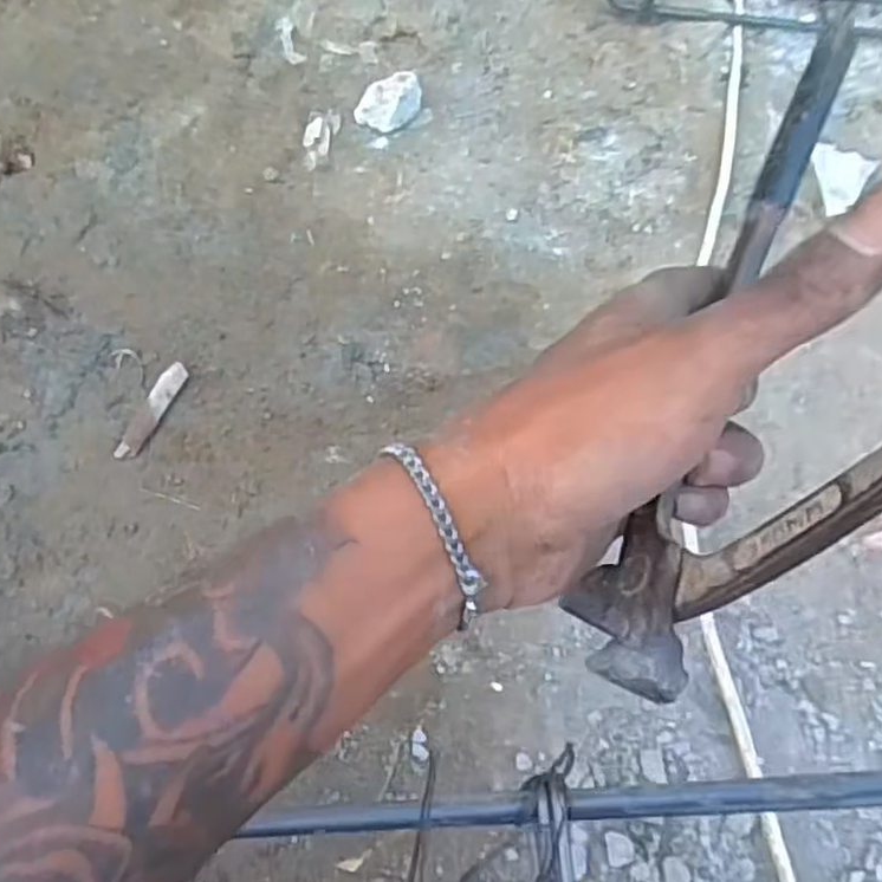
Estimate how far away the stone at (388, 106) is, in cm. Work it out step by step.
Edges: (354, 108), (422, 108)
Physical size ≈ 6.2 cm
Size in pixels = 422 - 354 = 68 px
Focal length ≈ 810 px
Distance = focal length × physical size / size in pixels = 810 × 6.2 / 68 = 73.9 cm
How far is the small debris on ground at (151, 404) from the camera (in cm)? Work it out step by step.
Edges: (182, 363), (120, 460)
Physical size ≈ 9.1 cm
Size in pixels = √((182 - 120)² + (460 - 363)²) = 115 px
Distance = focal length × physical size / size in pixels = 810 × 9.1 / 115 = 64.1 cm
